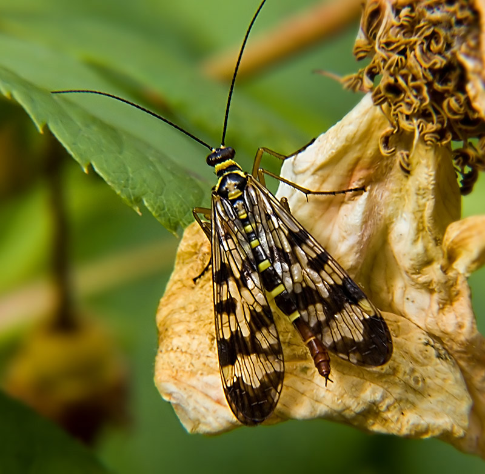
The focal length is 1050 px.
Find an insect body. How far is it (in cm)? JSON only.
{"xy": [282, 288], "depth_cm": 6.3}
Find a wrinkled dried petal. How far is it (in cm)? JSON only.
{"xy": [383, 270], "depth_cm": 5.9}
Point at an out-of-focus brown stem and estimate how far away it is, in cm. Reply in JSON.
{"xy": [58, 237], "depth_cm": 8.7}
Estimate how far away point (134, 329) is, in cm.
11.4
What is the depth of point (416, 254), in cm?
5.7
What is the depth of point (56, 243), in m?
0.087
